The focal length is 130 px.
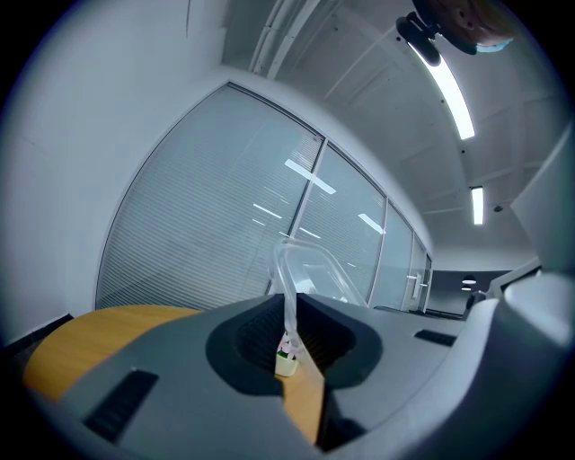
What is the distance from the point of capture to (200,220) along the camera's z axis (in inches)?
26.07

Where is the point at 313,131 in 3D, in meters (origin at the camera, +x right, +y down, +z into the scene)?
(0.218, -0.880, 1.040)

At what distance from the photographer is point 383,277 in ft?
4.339

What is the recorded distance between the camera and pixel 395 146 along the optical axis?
5.390 feet

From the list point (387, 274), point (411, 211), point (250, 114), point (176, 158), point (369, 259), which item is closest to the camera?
point (176, 158)

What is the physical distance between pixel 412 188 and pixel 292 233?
274.3cm

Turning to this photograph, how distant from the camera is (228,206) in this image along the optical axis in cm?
73.3

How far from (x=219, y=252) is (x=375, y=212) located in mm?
1493

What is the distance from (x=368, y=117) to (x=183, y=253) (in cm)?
249.2

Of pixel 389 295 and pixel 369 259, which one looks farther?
pixel 389 295

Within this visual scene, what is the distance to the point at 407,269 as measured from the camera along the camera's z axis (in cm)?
166.7

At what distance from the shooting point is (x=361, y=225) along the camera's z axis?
1.202 meters

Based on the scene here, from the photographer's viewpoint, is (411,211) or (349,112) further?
(411,211)

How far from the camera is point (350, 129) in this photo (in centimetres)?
128.3

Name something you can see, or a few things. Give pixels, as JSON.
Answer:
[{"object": "flower pot", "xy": [286, 360]}, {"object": "film", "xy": [289, 288]}]

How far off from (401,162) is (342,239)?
2110 mm

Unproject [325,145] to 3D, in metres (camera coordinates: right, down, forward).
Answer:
(0.333, -0.758, 1.079)

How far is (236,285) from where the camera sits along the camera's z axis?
0.718m
